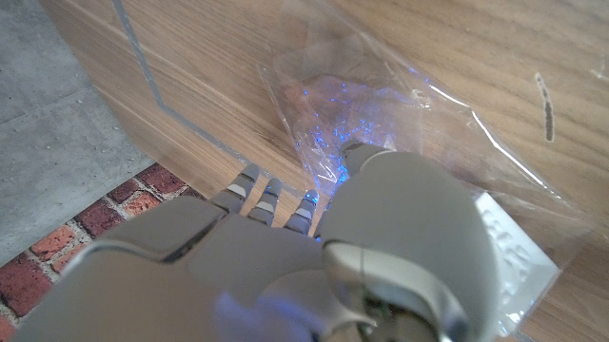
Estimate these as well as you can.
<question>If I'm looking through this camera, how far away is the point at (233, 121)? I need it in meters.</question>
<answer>0.251</answer>
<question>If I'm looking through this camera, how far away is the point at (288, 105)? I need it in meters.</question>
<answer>0.186</answer>
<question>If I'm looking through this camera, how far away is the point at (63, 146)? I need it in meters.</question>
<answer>0.442</answer>
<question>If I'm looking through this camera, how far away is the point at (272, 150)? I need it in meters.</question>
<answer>0.249</answer>
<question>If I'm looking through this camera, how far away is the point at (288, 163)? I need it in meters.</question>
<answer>0.249</answer>
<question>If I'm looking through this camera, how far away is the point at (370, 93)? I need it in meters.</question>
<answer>0.138</answer>
